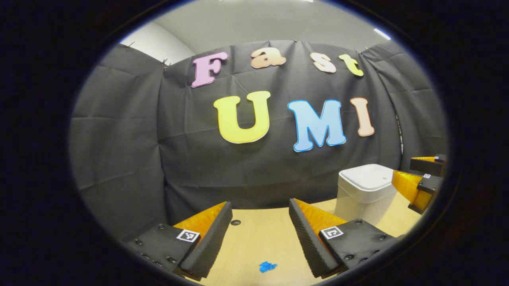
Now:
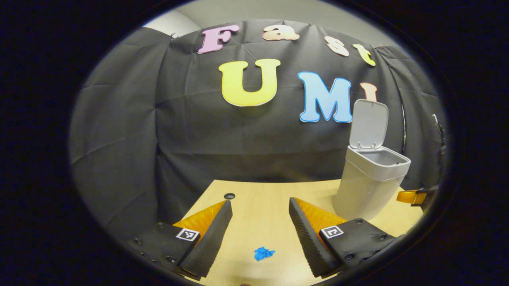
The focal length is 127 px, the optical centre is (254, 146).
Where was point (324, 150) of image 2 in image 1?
[321, 174]
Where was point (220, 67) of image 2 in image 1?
[215, 103]
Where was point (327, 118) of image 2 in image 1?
[320, 144]
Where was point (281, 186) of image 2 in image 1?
[283, 210]
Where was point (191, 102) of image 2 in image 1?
[192, 139]
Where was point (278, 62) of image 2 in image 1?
[268, 94]
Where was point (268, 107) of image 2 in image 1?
[264, 141]
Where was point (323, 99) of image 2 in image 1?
[314, 126]
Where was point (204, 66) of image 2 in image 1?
[200, 101]
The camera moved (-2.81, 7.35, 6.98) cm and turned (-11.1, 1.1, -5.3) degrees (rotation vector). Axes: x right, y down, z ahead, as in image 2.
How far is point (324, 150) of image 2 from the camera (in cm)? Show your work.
In image 1: (321, 174)
Lens distortion: too large to triangulate
Estimated depth ≈ 75.7 cm
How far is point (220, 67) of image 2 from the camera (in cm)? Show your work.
In image 1: (215, 103)
Lens distortion: too large to triangulate
Estimated depth ≈ 64.3 cm
